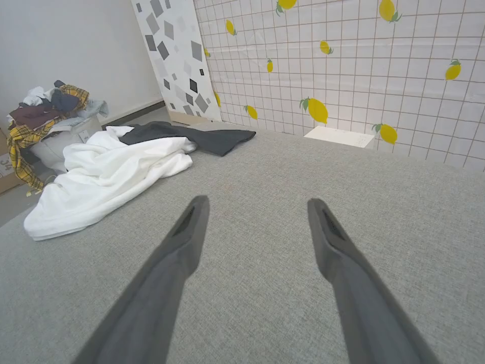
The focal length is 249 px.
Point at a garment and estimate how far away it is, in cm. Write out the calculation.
Pixel: (112, 177)
Opposite edges: (25, 217), (159, 138)
Size in pixels = √((159 − 25)² + (217 − 138)²) = 156 px
Physical size ≈ 20.4 cm
Distance from the camera = focal length × physical size / size in pixels = 249 × 20.4 / 156 = 32.6 cm
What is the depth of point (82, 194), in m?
0.336
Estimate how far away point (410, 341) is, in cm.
5.4
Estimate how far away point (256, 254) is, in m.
0.228
